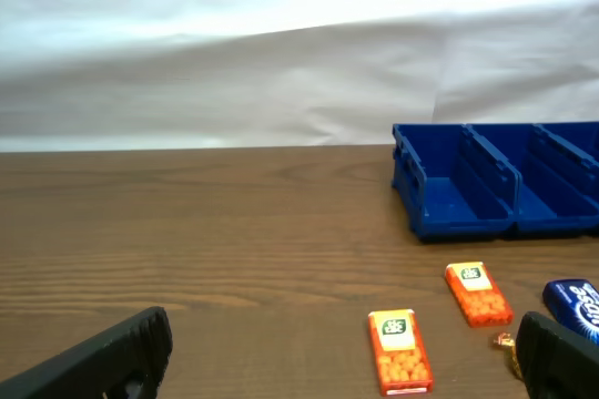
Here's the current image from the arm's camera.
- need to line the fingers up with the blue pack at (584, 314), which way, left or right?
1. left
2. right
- 2. right
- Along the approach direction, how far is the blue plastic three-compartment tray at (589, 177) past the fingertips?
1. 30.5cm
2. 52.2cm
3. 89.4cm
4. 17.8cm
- 1. 30.5cm
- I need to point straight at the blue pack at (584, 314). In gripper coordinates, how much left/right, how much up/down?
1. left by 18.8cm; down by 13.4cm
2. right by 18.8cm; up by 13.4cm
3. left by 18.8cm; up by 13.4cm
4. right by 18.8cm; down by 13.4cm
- 4. right by 18.8cm; down by 13.4cm
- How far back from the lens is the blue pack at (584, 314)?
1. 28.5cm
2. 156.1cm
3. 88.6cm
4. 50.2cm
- 1. 28.5cm
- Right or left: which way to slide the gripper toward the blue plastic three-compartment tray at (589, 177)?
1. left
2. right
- 2. right
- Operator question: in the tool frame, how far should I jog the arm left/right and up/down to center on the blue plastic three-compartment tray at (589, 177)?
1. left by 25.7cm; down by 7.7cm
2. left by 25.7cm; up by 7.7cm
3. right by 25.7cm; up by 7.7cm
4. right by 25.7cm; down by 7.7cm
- 4. right by 25.7cm; down by 7.7cm
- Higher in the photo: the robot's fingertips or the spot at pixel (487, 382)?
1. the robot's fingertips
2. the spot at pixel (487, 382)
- 1. the robot's fingertips
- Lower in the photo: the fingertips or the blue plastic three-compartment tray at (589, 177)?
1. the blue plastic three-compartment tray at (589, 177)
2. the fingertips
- 2. the fingertips
